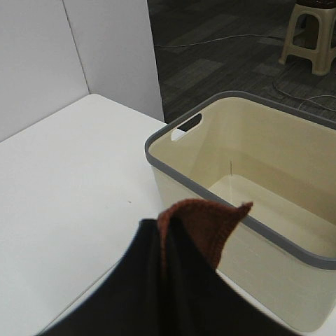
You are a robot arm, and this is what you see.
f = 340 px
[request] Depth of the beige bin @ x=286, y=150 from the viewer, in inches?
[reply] Approx. 27.0 in
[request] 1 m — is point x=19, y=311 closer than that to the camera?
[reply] Yes
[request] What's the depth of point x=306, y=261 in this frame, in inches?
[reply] Approx. 16.2 in
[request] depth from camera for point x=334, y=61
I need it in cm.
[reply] Approx. 288.3 cm
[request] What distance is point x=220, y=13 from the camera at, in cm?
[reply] Approx. 410.7 cm
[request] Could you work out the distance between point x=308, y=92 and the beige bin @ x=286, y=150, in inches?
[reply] Approx. 84.4 in
